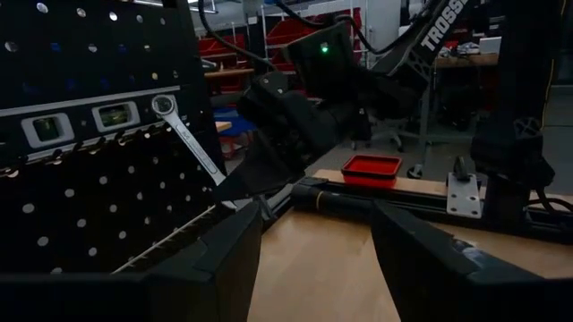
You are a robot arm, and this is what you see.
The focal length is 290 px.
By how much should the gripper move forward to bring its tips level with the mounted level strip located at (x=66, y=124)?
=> 14.6 cm.
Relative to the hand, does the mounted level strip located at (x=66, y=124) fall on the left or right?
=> Left.
